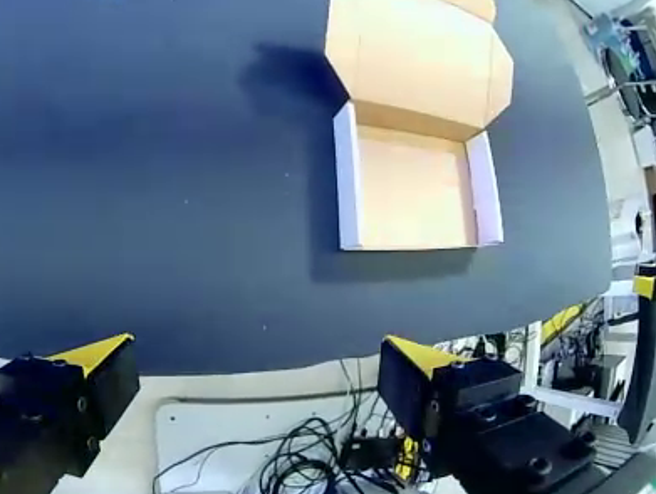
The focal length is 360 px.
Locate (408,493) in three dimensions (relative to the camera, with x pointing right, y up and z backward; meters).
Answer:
(0.300, -0.792, -0.928)

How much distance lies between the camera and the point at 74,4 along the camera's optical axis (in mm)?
259

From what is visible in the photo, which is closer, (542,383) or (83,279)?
(83,279)

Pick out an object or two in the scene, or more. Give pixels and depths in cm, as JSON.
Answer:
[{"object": "box", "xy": [416, 123], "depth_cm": 37.7}]

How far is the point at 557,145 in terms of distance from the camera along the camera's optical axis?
0.53m

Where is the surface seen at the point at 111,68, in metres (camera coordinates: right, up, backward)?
(-0.214, 0.182, -0.277)

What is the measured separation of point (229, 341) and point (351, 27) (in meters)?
0.32

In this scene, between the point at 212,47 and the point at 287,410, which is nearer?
the point at 212,47

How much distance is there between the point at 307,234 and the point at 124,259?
0.565 ft

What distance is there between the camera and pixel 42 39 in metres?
0.24

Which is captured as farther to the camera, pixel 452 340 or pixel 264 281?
pixel 452 340

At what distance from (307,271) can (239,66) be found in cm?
22.3

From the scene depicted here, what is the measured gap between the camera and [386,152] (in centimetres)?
37.8

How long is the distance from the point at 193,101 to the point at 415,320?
0.33 m

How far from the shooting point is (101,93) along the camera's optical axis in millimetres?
272

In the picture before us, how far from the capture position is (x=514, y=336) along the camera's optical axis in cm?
147.3

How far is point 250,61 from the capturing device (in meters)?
0.33

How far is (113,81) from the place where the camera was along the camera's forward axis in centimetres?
27.7
